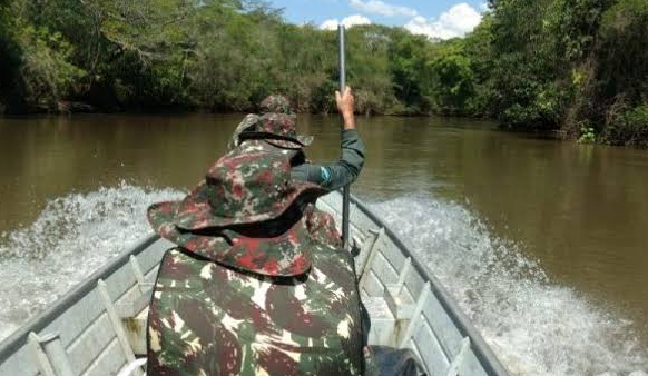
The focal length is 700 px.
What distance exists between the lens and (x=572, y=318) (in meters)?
7.29

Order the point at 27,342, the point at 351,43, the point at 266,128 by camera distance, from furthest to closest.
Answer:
the point at 351,43 → the point at 266,128 → the point at 27,342

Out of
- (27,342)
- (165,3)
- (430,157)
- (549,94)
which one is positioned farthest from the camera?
(165,3)

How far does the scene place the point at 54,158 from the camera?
18.7 meters

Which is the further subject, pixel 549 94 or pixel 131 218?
pixel 549 94

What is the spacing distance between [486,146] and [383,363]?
23688 millimetres

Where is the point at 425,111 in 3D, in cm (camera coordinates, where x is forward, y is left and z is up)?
(6526, -949, 710)

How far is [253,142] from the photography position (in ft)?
8.00

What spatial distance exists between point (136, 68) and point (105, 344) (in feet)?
128

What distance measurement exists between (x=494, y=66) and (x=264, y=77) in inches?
946

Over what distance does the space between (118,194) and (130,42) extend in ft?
89.1

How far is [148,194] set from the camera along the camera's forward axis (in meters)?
13.9

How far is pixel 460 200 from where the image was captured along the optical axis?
14.4 metres

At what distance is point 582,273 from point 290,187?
7923mm

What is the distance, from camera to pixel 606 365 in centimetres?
603

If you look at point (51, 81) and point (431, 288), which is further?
point (51, 81)

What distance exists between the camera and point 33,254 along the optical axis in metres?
9.03

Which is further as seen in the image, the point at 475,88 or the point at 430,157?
the point at 475,88

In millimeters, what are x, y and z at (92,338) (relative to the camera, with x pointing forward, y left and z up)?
(3862, 1275, -833)

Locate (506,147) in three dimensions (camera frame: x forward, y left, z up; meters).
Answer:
(25.36, -6.61, 1.47)

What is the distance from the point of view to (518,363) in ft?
19.7

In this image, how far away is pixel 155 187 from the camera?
1489 centimetres

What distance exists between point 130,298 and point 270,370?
2.98 m
